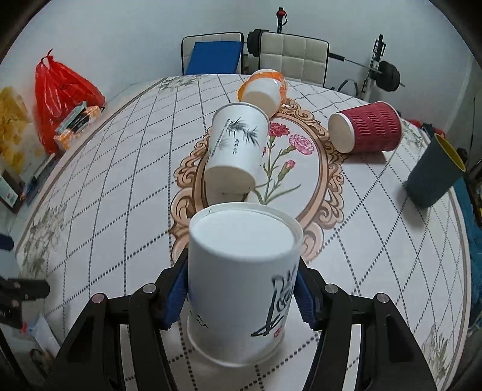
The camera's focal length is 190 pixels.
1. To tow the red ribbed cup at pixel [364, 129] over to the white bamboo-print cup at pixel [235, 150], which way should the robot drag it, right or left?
left
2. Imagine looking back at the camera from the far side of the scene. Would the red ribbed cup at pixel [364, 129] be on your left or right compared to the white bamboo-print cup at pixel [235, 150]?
left
